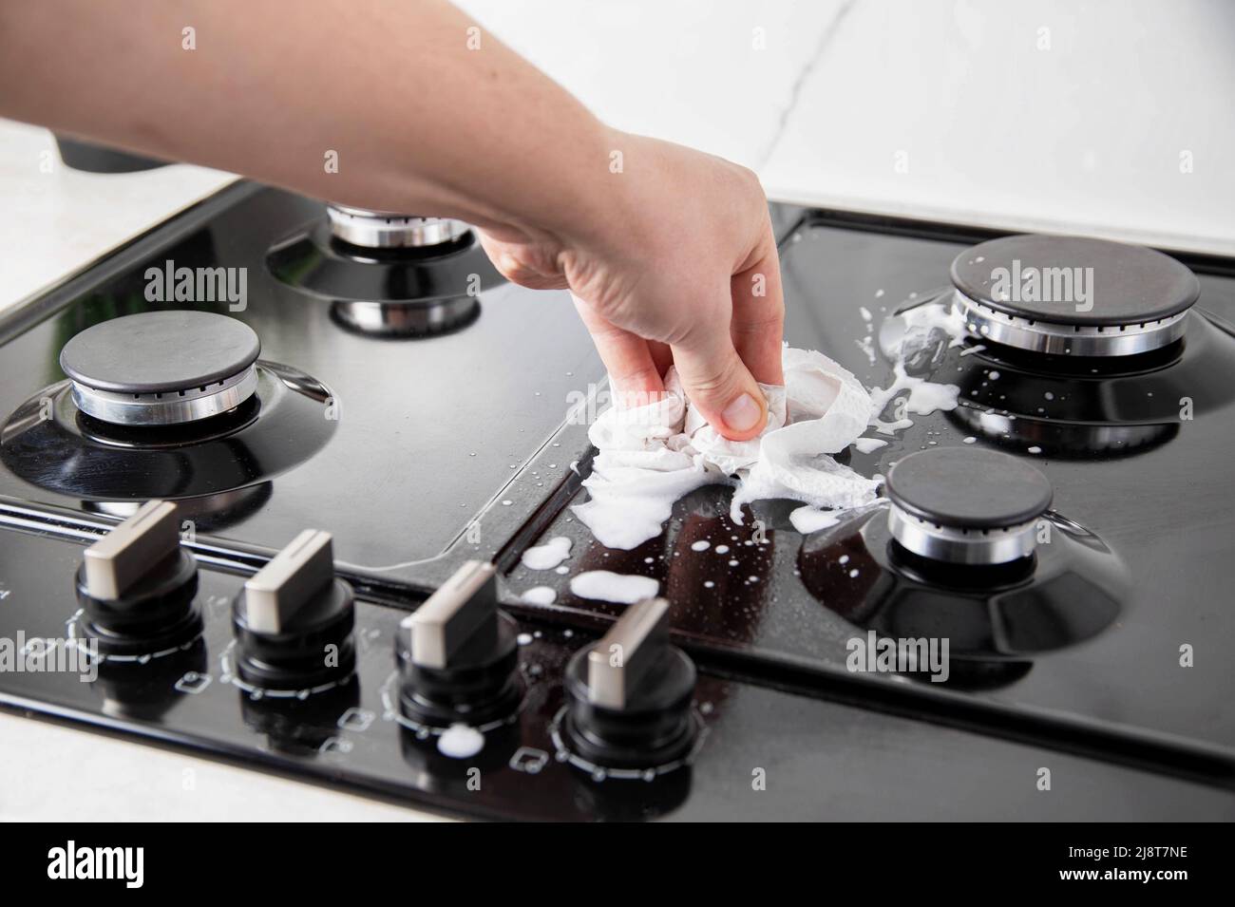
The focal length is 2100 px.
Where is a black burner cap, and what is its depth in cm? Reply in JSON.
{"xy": [1111, 284], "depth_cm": 89.7}
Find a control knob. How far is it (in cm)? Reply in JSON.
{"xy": [631, 693], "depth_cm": 63.2}
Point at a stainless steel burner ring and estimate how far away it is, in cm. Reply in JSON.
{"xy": [1067, 332], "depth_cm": 87.9}
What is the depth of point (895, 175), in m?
1.085
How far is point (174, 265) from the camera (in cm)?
99.4
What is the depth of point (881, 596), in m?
0.721
